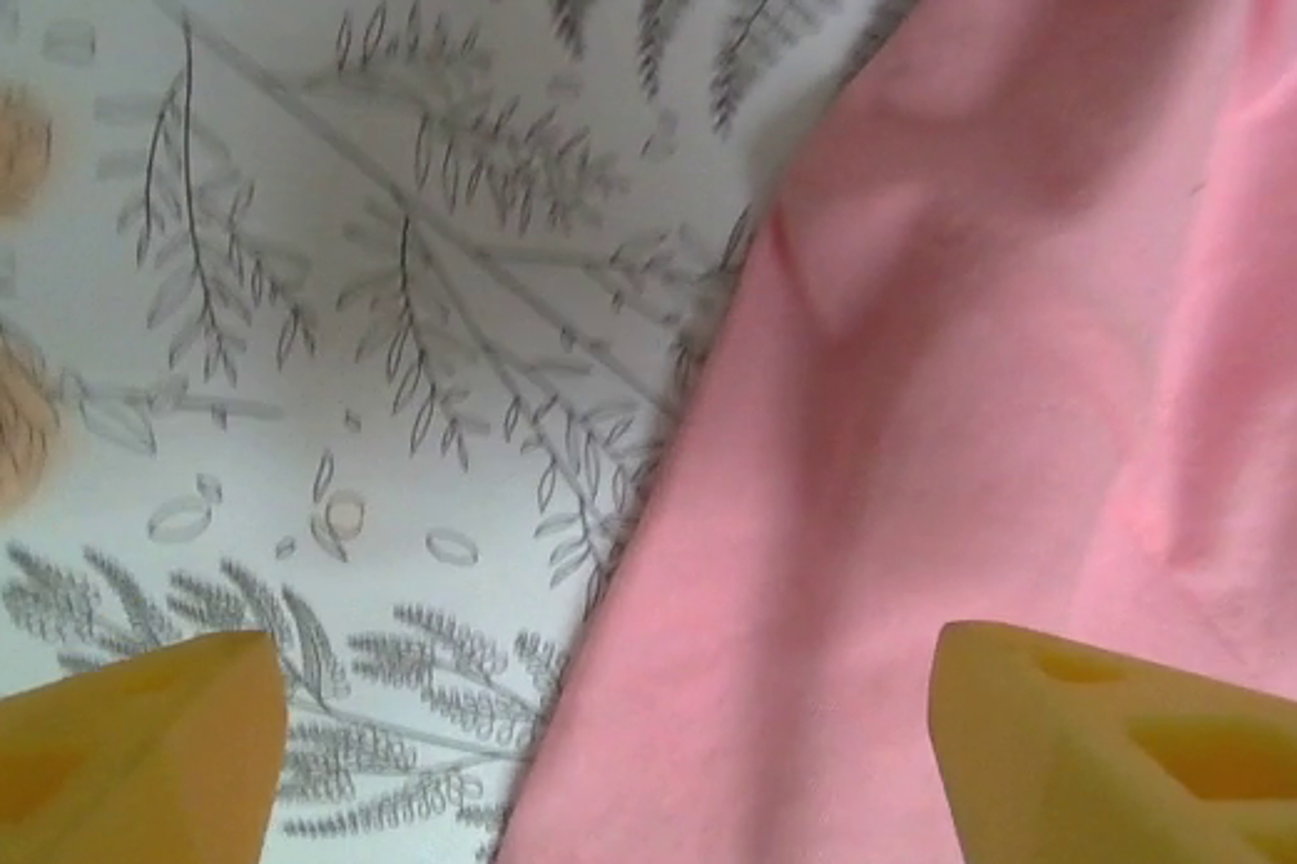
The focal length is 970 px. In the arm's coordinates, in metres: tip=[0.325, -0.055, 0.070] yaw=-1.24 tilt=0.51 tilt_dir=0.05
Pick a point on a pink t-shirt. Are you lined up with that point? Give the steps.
Pink t-shirt: at (979, 417)
Spot straight below the gripper: (550, 556)
Error right in the image ≈ 0.057 m
Error up in the image ≈ 0.021 m
Image right, in the arm's axes = (cos(yaw), sin(yaw)) = (cos(-1.24), sin(-1.24)) = (0.325, -0.946)
Image up, in the arm's axes = (-sin(yaw), cos(yaw)) = (0.946, 0.325)
Move = error right × image right + error up × image up = 0.057 × (0.325, -0.946) + 0.021 × (0.946, 0.325) = (0.038, -0.047) m
Target = tip + move = (0.325, -0.055) + (0.038, -0.047) = (0.363, -0.102) m
Length of the move = √(0.038² + (-0.047)²) = 0.060 m
Lined up (within 0.02 m)? 0.060 ≥ 0.02, so no
